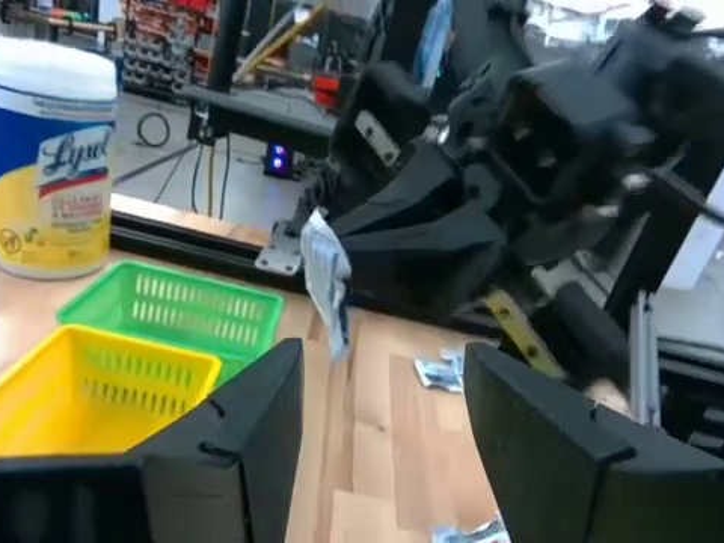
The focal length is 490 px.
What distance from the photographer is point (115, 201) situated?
2.186ft

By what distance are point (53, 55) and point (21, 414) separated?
1.024 ft

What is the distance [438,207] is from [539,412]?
0.159 m

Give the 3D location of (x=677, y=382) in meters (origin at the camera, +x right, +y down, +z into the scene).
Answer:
(0.397, 0.140, 0.622)

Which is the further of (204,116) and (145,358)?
(204,116)

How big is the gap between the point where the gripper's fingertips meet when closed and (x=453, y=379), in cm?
41.0

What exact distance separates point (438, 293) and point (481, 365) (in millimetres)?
129

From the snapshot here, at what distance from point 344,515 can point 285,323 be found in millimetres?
236

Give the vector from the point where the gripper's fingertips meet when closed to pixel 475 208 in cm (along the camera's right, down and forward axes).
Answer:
(4.2, -4.7, 9.9)

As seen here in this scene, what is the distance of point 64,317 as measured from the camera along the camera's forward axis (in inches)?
13.40

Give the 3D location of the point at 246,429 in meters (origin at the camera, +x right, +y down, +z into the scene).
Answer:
(-0.016, 0.021, 0.065)

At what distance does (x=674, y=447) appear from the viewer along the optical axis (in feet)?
0.209

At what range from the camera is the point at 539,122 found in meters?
0.208

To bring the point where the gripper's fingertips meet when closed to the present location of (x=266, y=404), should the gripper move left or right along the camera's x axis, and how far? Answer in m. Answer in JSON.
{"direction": "left", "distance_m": 0.021}

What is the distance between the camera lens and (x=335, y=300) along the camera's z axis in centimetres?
18.5

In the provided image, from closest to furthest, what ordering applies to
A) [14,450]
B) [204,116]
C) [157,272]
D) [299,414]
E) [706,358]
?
1. [299,414]
2. [14,450]
3. [157,272]
4. [706,358]
5. [204,116]

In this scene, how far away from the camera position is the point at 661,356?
0.649m

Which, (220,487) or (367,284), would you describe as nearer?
(220,487)

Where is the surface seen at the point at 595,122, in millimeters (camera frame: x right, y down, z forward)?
(92, -58, 195)

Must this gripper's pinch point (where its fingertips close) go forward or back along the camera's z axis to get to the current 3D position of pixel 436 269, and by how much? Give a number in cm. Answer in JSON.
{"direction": "forward", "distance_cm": 10.8}

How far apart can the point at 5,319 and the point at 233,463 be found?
1.486ft

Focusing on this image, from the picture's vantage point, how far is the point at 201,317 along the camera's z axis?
44.8 cm

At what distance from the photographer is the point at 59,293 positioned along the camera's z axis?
1.511 feet

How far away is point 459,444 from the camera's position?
412mm

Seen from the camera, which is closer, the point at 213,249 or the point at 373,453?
the point at 373,453

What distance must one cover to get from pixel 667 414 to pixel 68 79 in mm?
767

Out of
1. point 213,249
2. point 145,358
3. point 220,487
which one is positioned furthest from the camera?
point 213,249
